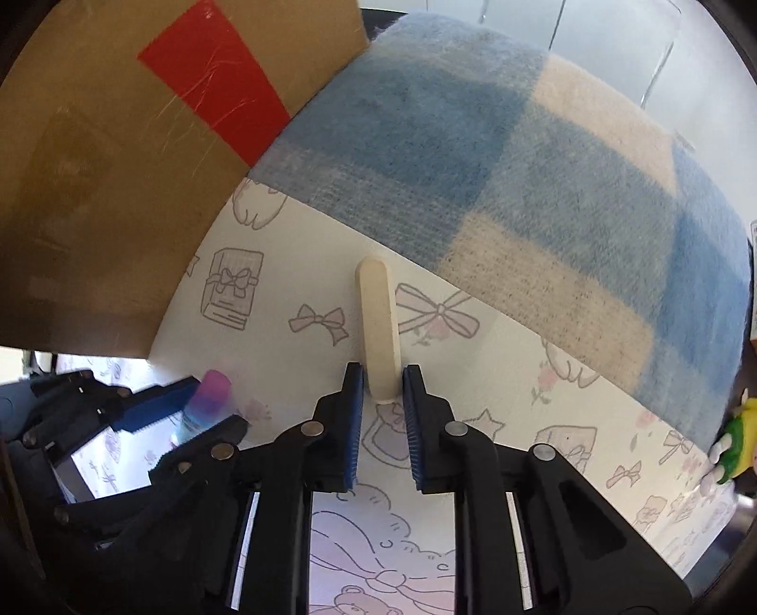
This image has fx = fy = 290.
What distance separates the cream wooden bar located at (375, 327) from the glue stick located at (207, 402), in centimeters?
Straight line: 9.6cm.
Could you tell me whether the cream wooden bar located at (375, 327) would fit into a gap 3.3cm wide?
Yes
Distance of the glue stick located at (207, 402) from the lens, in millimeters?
It's about 125mm away.
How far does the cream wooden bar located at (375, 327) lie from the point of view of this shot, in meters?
It's 0.125m away.
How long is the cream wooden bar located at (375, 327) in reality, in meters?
About 0.066m.
